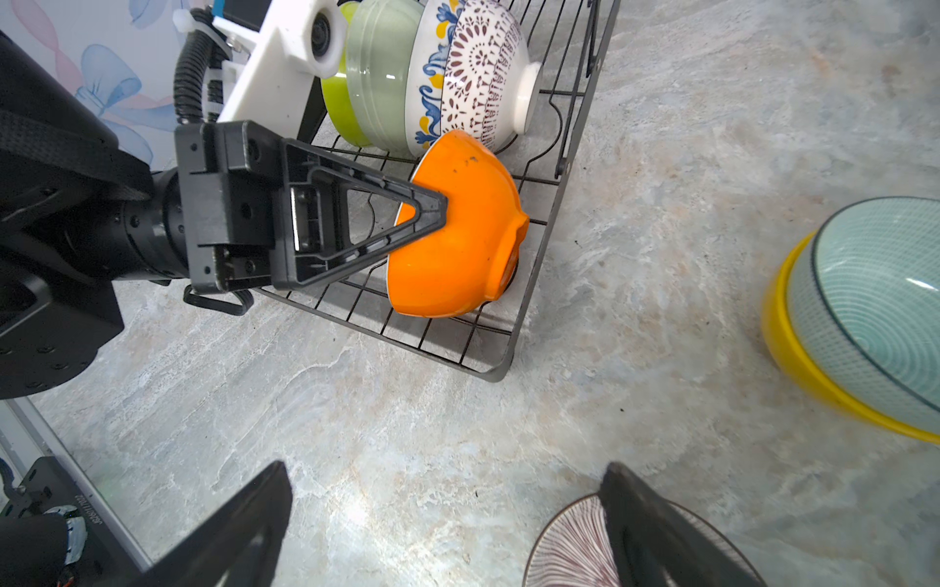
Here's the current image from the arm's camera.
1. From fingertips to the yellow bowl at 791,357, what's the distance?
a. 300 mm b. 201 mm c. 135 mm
b.
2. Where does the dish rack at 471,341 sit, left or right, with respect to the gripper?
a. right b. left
a.
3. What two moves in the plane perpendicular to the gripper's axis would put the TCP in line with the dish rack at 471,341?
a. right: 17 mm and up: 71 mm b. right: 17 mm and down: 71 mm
b.
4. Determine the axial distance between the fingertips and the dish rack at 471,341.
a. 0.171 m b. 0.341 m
a.
